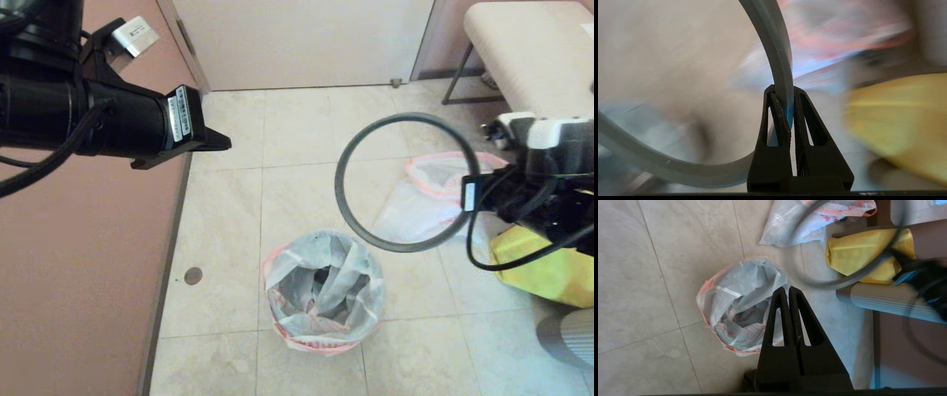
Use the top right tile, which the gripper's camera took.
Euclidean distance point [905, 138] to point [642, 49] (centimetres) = 80.6
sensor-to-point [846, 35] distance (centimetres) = 42.6
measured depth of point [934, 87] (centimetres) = 31.6
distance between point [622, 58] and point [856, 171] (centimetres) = 85.4
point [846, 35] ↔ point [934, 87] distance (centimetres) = 20.7
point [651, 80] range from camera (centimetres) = 56.2
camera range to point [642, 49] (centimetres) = 57.6
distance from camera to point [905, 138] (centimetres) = 41.4
